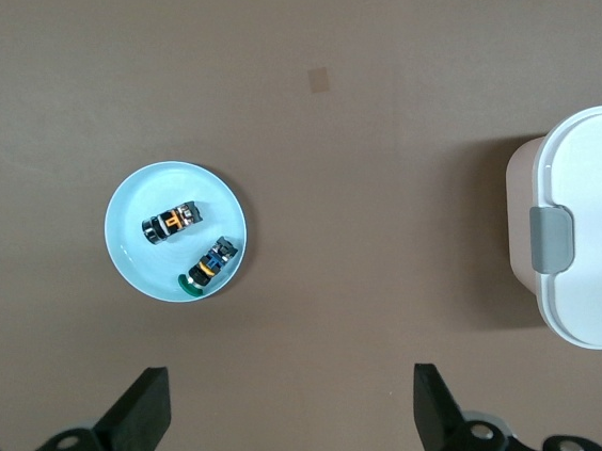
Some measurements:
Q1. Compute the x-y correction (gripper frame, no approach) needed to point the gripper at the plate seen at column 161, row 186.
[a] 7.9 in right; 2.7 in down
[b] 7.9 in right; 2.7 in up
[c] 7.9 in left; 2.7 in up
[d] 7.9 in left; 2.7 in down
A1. [c] 7.9 in left; 2.7 in up

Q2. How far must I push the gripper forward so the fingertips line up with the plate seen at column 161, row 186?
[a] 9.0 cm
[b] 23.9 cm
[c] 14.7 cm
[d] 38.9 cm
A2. [d] 38.9 cm

